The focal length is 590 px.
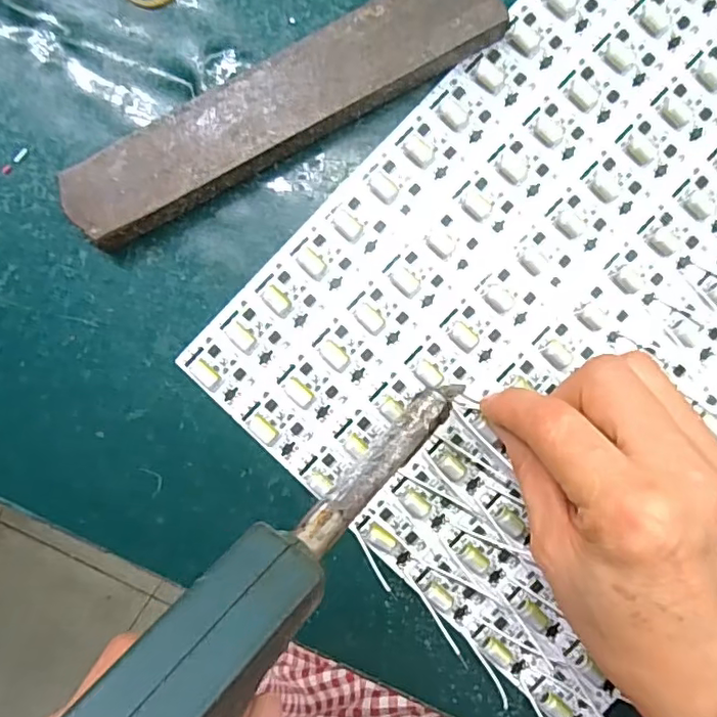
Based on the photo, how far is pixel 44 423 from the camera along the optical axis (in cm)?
26.8

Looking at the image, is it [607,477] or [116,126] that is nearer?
[607,477]

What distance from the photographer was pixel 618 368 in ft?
0.659

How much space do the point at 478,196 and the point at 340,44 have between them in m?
0.085

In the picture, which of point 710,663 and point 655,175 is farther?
point 655,175

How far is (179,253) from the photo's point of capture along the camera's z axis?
0.875 feet

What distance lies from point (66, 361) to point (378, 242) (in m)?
0.147

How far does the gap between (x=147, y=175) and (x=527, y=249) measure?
0.164 metres

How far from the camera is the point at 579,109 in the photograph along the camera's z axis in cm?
25.9

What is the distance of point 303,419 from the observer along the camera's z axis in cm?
26.1

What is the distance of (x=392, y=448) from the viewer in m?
0.205

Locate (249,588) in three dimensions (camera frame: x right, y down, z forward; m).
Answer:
(-0.030, 0.063, 0.161)

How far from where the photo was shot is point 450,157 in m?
0.261

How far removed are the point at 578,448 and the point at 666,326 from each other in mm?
100

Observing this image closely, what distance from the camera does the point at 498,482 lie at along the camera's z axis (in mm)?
256

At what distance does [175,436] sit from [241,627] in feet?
0.414

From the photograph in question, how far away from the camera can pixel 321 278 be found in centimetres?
26.1

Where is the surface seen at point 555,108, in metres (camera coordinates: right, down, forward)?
(0.087, -0.109, 0.259)

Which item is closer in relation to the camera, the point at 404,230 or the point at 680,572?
the point at 680,572

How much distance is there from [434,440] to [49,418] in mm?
171

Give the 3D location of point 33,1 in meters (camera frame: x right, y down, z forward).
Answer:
(-0.142, -0.156, 0.270)
